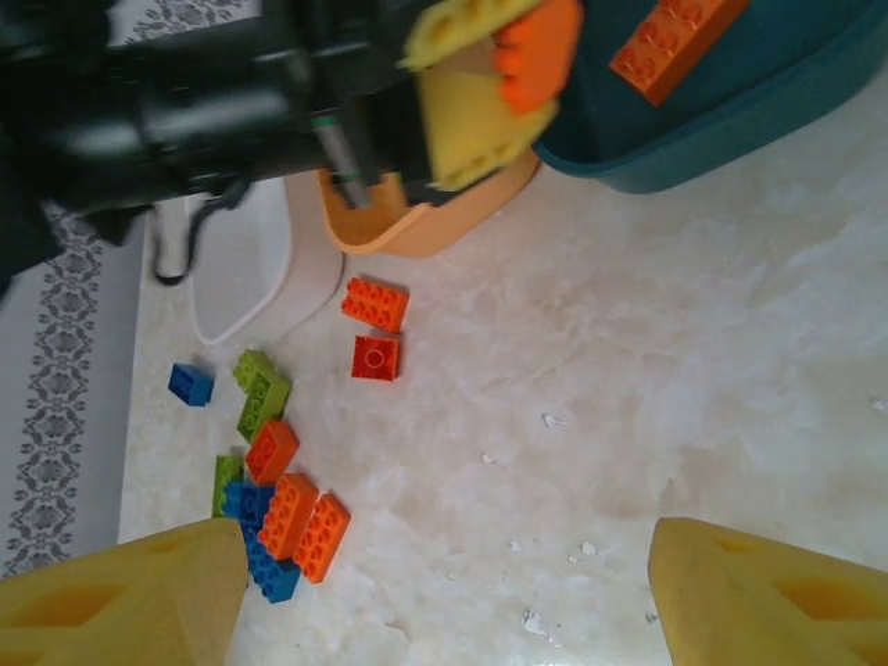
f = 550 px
Input: Relative to the gripper in the camera image, which side does the small orange brick at (294, 498) leave unoccupied, left or right?
Output: Right.
Input: In a selfie-style mirrored version of this photo, is the small orange brick at (294, 498) on the right side?
Output: Yes.
